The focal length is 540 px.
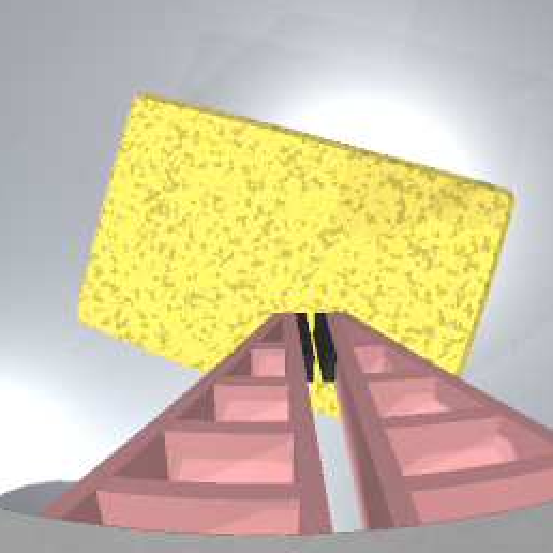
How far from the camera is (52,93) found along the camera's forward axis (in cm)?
17.3

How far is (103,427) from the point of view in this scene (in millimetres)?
184

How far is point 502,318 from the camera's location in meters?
0.156

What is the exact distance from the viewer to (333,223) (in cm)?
13.3

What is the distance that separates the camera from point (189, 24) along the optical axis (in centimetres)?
16.2

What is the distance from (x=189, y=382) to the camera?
0.175 meters

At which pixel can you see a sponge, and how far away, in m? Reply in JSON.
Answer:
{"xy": [284, 241], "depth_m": 0.136}
